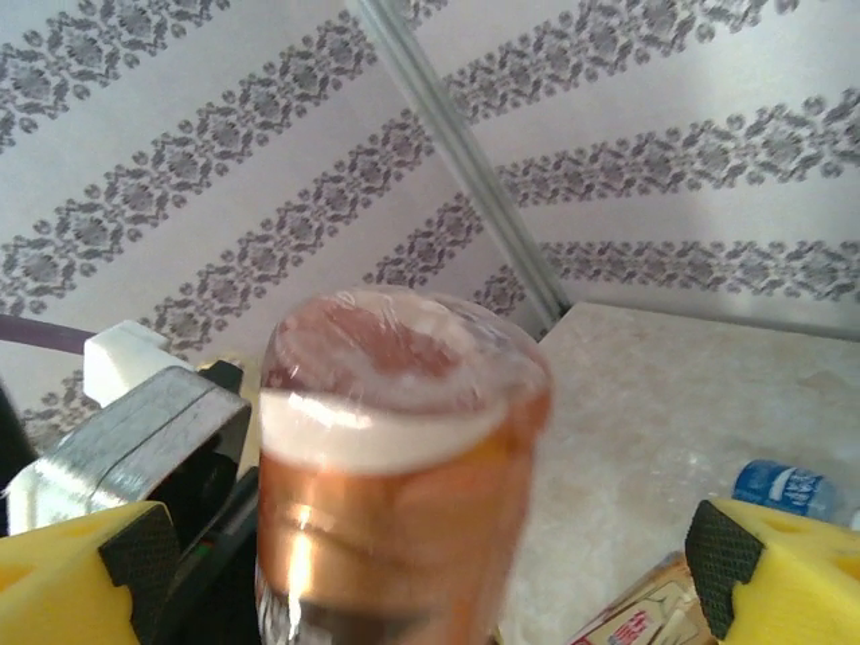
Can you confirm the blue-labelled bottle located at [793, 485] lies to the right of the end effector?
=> Yes
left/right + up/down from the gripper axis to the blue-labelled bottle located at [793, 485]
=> Right 253 millimetres / down 185 millimetres
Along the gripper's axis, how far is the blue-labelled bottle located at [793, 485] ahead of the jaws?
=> 211 millimetres
